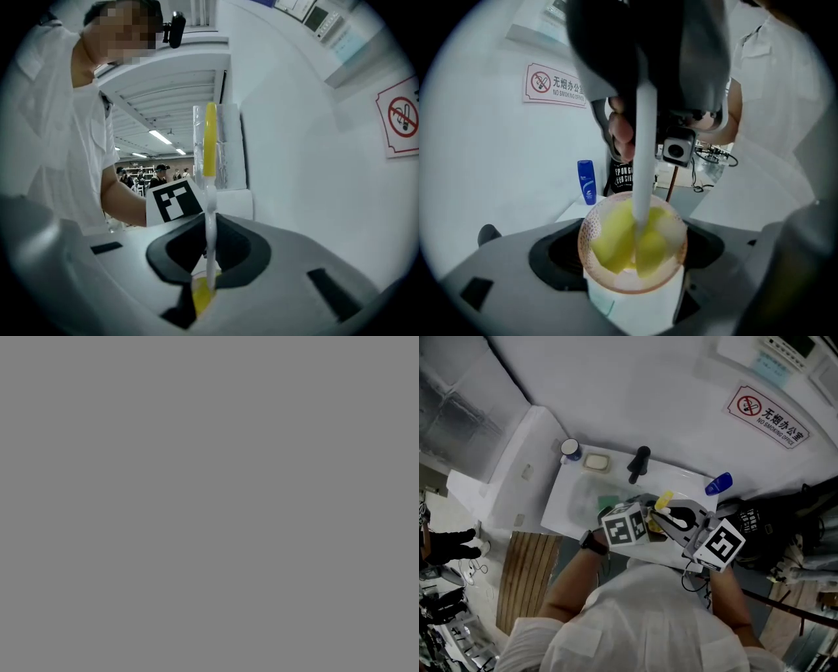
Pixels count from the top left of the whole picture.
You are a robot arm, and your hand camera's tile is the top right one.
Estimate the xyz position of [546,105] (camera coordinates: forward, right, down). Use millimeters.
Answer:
(203, -240, -178)

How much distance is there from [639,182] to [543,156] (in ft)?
1.036

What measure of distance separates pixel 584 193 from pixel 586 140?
0.229m

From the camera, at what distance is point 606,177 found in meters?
0.608

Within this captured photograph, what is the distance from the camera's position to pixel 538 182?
0.736ft

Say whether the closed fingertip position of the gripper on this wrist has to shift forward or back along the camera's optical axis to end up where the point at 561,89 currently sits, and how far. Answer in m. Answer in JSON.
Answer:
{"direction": "forward", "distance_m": 0.122}

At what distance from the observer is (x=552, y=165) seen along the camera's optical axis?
10.52 inches

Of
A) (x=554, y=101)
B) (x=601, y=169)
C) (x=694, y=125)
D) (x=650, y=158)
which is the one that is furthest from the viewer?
(x=601, y=169)

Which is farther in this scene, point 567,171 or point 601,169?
point 601,169

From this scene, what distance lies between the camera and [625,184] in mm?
569

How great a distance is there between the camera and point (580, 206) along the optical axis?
353 millimetres

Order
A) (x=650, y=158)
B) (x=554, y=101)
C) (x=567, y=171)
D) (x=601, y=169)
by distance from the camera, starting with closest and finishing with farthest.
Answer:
1. (x=650, y=158)
2. (x=554, y=101)
3. (x=567, y=171)
4. (x=601, y=169)

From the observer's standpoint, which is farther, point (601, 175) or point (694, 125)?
point (601, 175)

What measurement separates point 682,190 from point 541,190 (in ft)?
7.333

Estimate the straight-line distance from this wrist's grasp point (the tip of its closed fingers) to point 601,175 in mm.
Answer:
484

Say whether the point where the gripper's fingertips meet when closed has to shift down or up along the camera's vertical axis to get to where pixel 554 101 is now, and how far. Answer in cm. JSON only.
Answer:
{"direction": "up", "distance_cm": 25.6}

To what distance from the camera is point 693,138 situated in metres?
0.110

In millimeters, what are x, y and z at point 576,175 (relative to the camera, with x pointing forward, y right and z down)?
(380, -217, 31)

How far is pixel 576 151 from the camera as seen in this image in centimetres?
36.6

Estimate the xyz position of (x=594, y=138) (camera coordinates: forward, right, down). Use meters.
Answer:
(0.457, -0.170, -0.144)

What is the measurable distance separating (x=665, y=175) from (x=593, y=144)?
2166 mm

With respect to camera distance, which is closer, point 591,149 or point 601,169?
point 591,149

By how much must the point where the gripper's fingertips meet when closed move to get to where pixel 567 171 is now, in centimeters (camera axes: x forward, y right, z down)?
(22.4, -23.8, -4.1)

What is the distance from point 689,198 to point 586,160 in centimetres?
199.1

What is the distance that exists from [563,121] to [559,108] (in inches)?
1.86

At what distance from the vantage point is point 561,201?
0.311 meters

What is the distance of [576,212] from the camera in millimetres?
319
